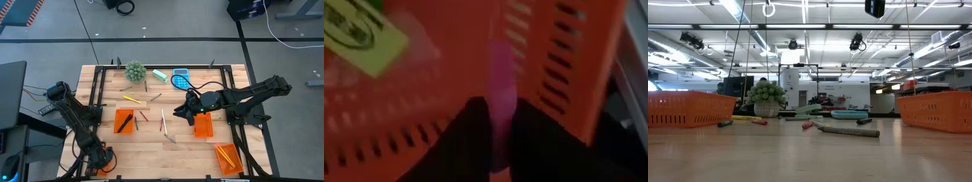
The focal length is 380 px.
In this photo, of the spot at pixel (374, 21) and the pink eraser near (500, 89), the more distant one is the spot at pixel (374, 21).
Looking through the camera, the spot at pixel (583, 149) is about 7.5 cm away.
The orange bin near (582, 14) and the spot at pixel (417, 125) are 9.0 cm apart.
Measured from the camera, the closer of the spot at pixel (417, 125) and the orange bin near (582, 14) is the orange bin near (582, 14).
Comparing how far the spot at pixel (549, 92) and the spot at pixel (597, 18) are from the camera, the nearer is the spot at pixel (597, 18).
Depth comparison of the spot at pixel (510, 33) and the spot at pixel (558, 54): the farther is the spot at pixel (510, 33).
